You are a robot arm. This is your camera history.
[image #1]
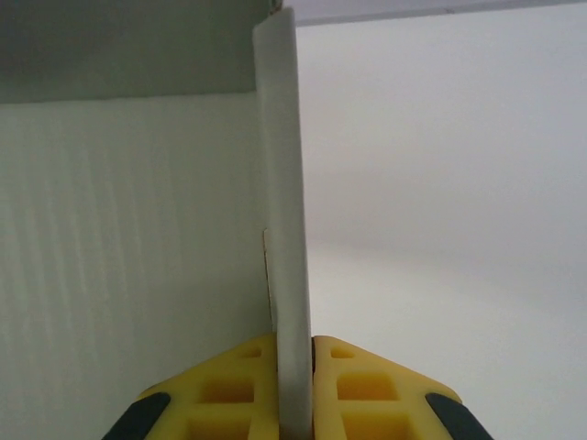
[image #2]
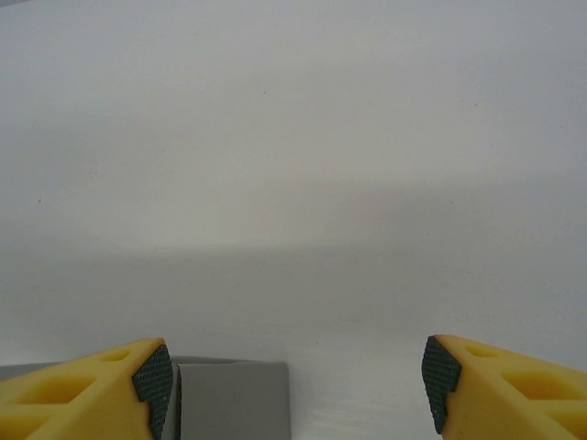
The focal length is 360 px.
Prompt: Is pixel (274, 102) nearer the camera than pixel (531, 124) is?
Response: No.

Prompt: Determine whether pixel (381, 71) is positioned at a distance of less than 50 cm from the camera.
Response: Yes.

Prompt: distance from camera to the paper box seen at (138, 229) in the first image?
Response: 11 cm.

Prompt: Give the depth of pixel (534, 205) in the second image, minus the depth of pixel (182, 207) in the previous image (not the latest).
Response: 8 cm.

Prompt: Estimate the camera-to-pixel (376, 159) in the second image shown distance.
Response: 23 cm.

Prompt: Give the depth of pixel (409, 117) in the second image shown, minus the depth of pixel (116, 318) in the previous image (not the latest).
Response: 12 cm.

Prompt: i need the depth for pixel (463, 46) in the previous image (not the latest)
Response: 34 cm.

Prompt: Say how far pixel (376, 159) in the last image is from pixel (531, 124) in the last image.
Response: 9 cm.

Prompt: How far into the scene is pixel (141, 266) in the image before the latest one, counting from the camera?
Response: 11 cm.

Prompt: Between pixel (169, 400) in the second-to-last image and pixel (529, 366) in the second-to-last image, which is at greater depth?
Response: Pixel (529, 366) in the second-to-last image.

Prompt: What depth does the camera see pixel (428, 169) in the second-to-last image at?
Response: 30 cm.

